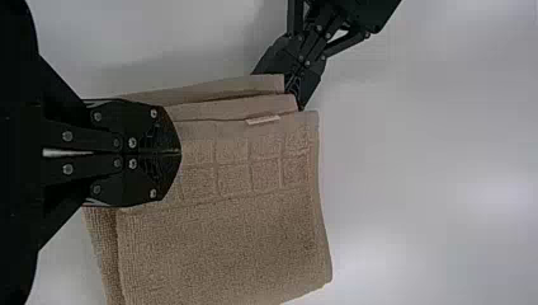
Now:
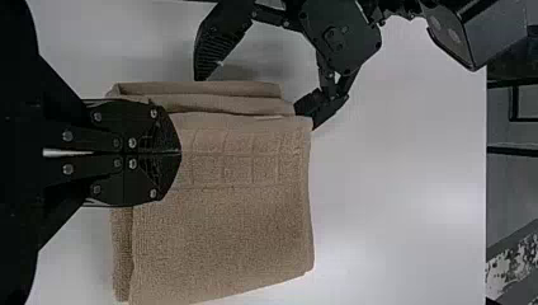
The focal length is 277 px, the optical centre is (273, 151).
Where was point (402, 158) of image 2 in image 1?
[445, 115]
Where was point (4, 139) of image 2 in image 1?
on the gripper
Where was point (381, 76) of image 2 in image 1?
[416, 23]
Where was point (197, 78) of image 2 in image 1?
moved
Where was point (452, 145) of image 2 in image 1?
[502, 102]
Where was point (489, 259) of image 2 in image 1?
out of view
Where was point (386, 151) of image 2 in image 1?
[426, 107]
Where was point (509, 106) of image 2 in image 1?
out of view
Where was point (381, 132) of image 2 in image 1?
[419, 86]
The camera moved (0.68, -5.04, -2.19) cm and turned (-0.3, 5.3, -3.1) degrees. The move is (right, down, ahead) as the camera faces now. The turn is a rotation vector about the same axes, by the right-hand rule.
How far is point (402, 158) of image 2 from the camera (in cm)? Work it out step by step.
In image 1: (445, 115)
Lens distortion: small
Corrected for the turn = (445, 115) rotated by (0.3, -5.3, 3.1) degrees = (413, 124)
Disparity in y = 124 - 158 = -34 px
Pixels from centre = 124 - 151 = -27 px
Depth = (focal length * move down - pixels from centre * move ahead) / disparity = (277 * (-5.04) - (-27) * (-2.19)) / (-34) = (-1396.08 - 59.13) / (-34) = -1455.21 / (-34) = 42.8 cm
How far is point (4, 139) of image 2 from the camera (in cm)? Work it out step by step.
In image 1: it moves with the camera, so can't triangulate
Depth ~ 9.5 cm
